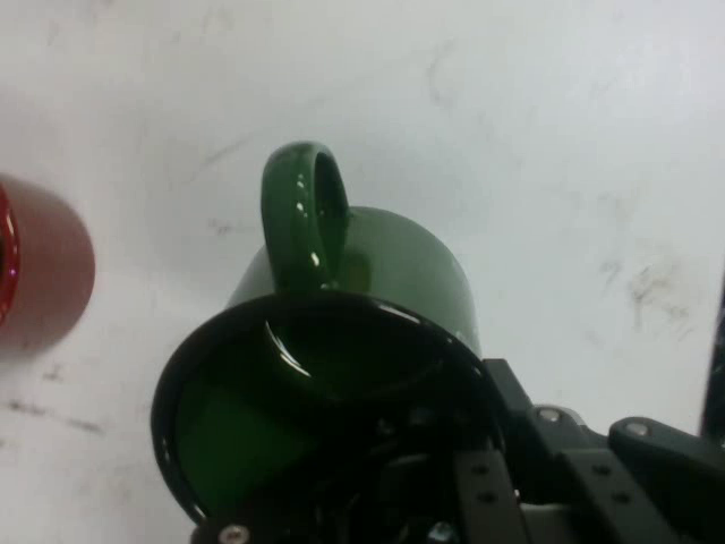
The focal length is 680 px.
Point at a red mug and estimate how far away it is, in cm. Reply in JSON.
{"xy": [40, 278], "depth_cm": 28.6}
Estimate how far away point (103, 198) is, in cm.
34.5
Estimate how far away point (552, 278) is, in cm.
34.1
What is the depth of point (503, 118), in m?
0.344
